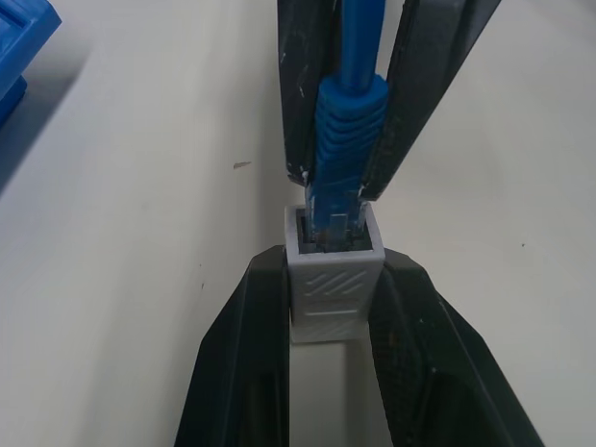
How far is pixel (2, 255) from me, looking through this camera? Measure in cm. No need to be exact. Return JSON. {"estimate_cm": 13}
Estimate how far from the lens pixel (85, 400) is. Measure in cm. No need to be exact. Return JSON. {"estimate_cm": 10}
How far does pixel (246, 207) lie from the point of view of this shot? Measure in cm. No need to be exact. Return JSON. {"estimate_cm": 13}
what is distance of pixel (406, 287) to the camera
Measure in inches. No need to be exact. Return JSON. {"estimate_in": 3}
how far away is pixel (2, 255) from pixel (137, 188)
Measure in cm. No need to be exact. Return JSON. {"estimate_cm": 5}
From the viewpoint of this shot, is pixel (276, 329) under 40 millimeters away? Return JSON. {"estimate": false}
